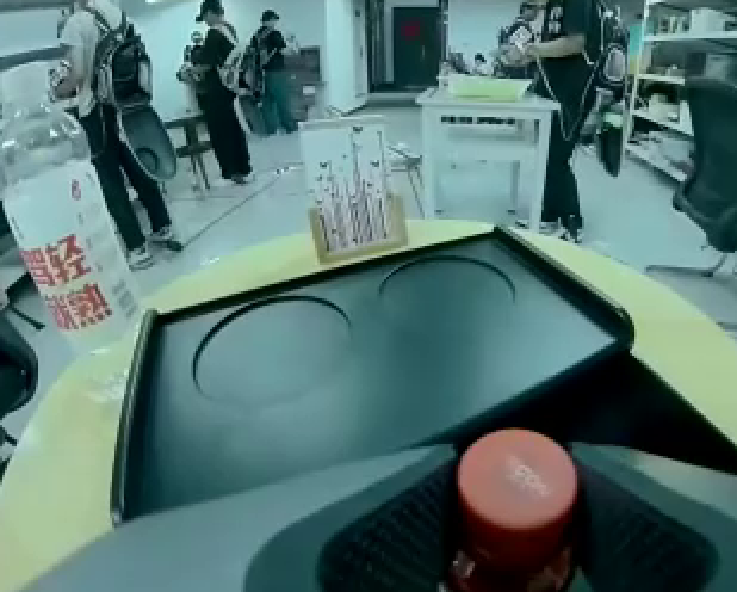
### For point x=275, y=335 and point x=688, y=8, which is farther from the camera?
point x=688, y=8

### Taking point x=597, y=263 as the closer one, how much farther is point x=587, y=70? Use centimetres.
90 cm

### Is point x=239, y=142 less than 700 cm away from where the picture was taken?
yep

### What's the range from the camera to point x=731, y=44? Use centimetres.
145 cm

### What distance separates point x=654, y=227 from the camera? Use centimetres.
180 cm

